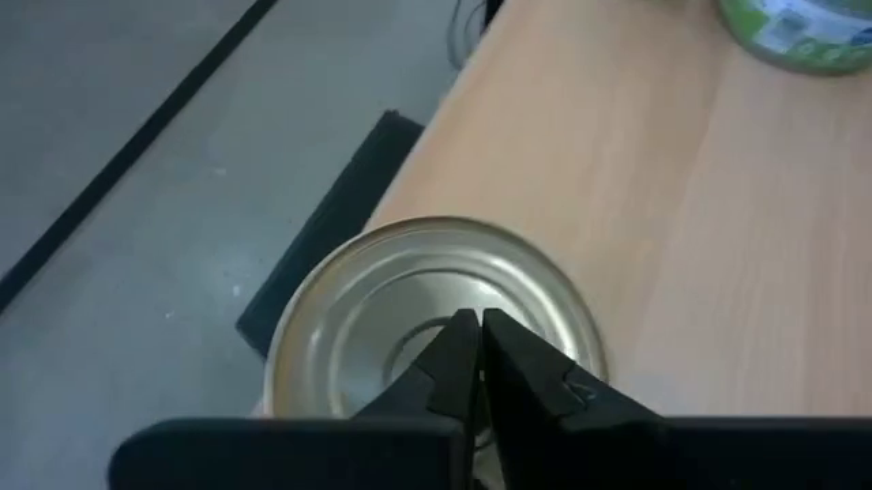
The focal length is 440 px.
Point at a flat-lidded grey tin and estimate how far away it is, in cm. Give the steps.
Location: (431, 266)
Edge pixels: (275, 333), (574, 288)
Apparent size = sqrt((574 - 275)**2 + (333 - 288)**2) = 302 px
Physical size ~ 7.7 cm
Depth = focal length * physical size / apparent size = 440 * 7.7 / 302 = 11.2 cm
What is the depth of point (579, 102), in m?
0.185
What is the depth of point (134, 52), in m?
1.475
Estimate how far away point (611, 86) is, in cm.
18.8
